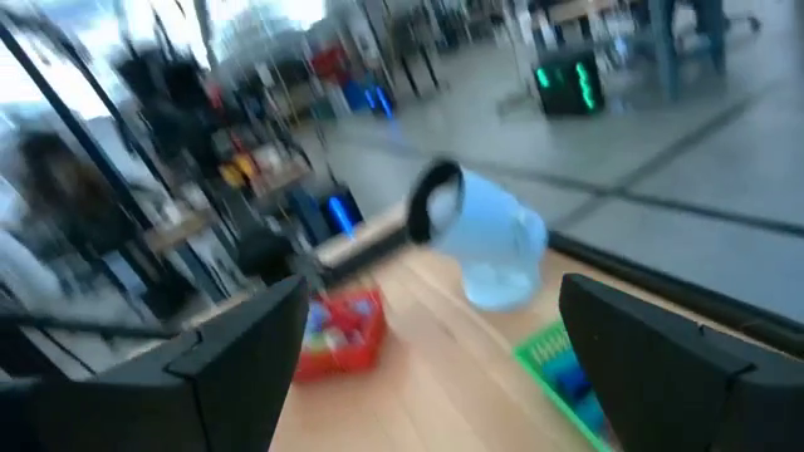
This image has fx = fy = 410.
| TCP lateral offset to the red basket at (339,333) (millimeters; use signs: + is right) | -89 |
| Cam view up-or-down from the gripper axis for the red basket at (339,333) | down |
